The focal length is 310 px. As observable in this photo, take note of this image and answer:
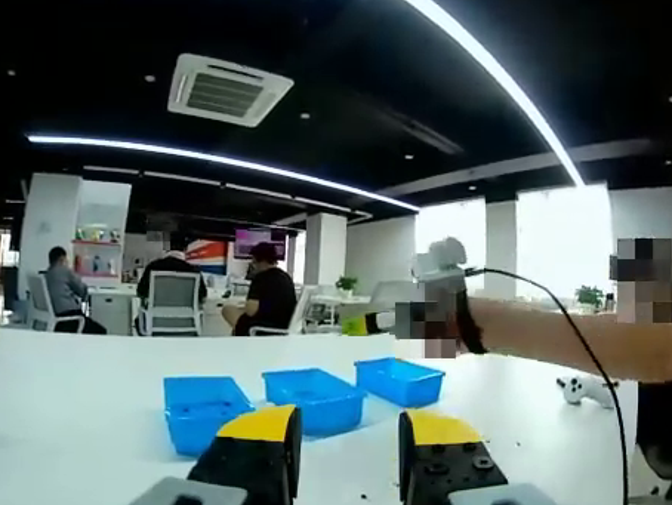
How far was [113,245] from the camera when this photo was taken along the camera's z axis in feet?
10.178

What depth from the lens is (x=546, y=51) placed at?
5.516 feet

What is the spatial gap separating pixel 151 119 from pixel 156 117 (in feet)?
0.239

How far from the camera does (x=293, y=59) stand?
7.233ft

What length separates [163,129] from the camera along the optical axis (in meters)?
3.010

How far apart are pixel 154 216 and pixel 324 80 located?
12.847 ft

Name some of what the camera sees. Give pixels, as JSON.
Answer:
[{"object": "white counter", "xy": [37, 434]}]

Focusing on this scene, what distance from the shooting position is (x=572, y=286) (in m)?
3.654

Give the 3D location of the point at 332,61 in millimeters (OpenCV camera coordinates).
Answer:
(-39, -1585, 2243)

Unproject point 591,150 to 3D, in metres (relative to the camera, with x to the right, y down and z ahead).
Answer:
(3.193, -1.358, 2.808)

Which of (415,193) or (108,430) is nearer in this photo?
(108,430)

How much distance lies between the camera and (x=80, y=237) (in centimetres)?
284.3

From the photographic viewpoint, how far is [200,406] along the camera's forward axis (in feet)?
1.470

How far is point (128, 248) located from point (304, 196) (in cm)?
321.6

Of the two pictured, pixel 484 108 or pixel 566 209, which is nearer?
pixel 484 108

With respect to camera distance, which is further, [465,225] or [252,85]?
[465,225]

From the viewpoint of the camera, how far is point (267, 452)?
75 millimetres

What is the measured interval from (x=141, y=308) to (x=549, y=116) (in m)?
4.427
